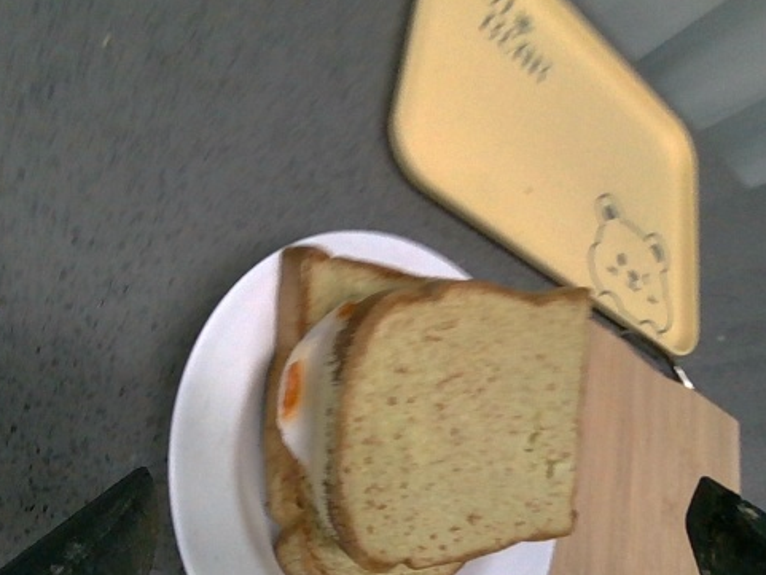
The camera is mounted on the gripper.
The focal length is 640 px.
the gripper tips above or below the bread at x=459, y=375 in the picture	below
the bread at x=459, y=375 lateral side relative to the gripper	right
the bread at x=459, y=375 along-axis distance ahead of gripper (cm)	12.6
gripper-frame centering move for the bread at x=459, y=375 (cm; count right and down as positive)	[2.8, 4.6]
